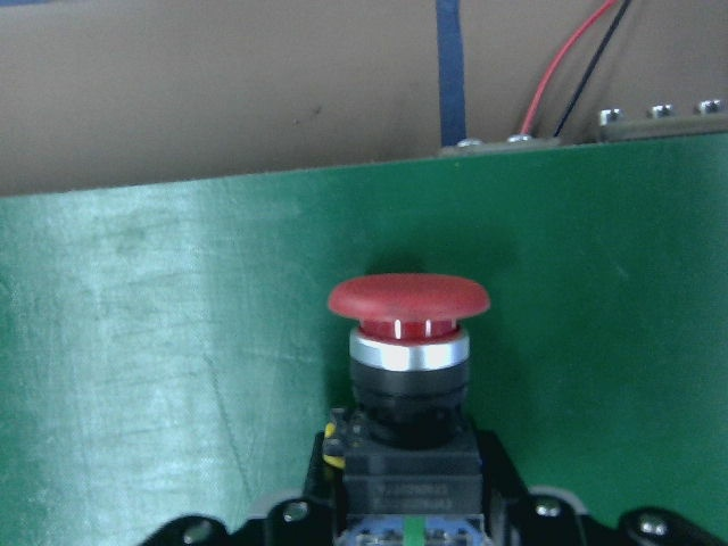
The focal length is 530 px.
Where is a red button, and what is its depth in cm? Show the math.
Position in the image: (395, 306)
Endpoints: (330, 307), (488, 307)
Size in the image = 488 − 330 = 158 px
Real size ≈ 4.2 cm
Depth = focal length × real size / size in the image = 530 × 4.2 / 158 = 14.1 cm
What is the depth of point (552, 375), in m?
0.155
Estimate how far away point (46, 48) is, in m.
0.221
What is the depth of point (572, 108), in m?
0.216
